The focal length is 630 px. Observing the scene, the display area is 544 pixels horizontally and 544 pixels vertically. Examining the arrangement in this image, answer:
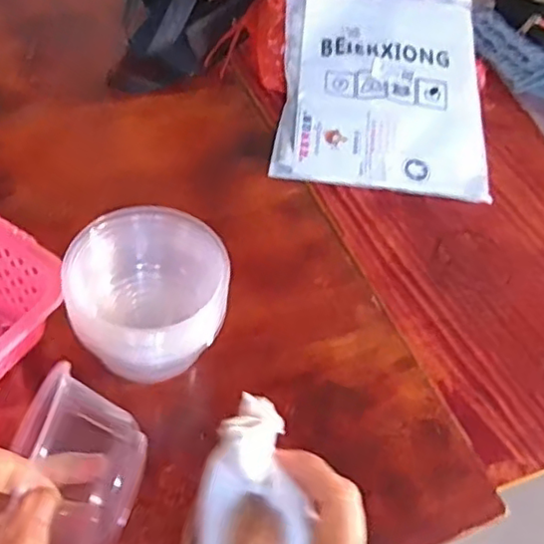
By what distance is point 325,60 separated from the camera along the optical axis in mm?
714

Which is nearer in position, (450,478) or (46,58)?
(450,478)

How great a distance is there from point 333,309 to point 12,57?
1.648 feet

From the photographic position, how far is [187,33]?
28.44 inches

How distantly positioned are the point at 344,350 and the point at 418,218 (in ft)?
0.60

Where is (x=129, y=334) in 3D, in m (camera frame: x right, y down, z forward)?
(-0.101, 0.044, 0.442)

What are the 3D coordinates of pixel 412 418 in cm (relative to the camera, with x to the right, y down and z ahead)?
(11.0, 11.5, 51.0)

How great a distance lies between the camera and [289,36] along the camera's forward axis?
736 millimetres

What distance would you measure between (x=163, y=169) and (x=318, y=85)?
0.20 metres

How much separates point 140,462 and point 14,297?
223 mm

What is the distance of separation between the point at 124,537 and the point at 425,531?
20.7 cm

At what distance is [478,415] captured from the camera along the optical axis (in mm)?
524

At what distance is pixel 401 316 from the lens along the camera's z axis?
0.57m

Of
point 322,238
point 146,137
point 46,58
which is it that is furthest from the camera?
point 46,58

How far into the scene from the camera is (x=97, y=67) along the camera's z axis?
73.6 cm

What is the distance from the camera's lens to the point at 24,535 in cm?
28.0

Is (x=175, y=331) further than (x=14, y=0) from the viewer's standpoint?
No

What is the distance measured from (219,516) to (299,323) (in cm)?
24.6

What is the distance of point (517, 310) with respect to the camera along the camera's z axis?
0.60 metres

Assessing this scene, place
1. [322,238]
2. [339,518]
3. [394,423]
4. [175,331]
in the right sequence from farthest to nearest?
[322,238] → [394,423] → [175,331] → [339,518]

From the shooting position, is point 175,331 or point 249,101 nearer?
point 175,331

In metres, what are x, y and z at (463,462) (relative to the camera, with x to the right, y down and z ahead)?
(0.143, 0.143, 0.493)

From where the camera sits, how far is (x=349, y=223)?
628 mm
